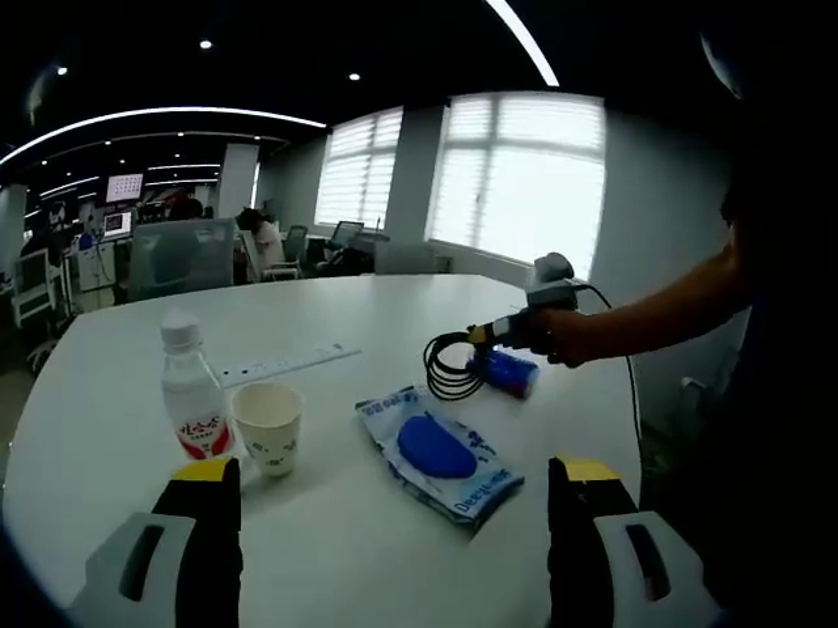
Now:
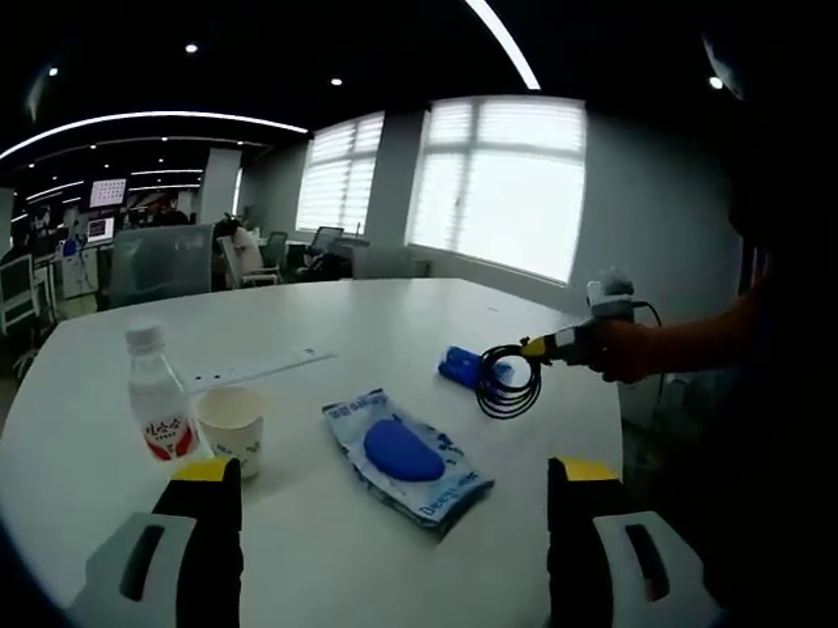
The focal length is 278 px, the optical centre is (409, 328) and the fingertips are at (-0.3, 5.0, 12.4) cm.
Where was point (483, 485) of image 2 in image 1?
[514, 482]
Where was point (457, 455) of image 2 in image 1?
[488, 453]
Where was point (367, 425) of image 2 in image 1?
[400, 422]
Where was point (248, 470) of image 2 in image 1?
[281, 468]
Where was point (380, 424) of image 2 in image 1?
[413, 421]
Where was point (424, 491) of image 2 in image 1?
[458, 488]
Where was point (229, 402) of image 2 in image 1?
[262, 399]
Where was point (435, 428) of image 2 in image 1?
[466, 426]
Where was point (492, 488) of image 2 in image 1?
[523, 485]
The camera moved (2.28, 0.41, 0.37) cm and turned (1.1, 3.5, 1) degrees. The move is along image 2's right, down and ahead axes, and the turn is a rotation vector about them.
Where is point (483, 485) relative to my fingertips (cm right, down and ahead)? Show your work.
In image 1: (514, 482)
Lens distortion: too large to triangulate
Depth by eye ≈ 25.7 cm
Right of the camera ≈ 8.0 cm
Down from the camera ≈ 17.0 cm
From the fingertips = (right, down, depth) - fingertips = (8.0, 17.0, 25.7) - (-0.3, 5.0, 12.4) = (8.3, 12.0, 13.3) cm
If I closed now, would that point be between the fingertips? no
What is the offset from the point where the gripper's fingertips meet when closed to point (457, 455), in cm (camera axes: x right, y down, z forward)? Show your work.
In image 1: (488, 453)
Lens distortion: too large to triangulate
Depth by eye ≈ 30.1 cm
Right of the camera ≈ 5.7 cm
Down from the camera ≈ 15.2 cm
From the fingertips = (right, down, depth) - fingertips = (5.7, 15.2, 30.1) - (-0.3, 5.0, 12.4) = (6.0, 10.2, 17.7) cm
If I closed now, would that point be between the fingertips? no
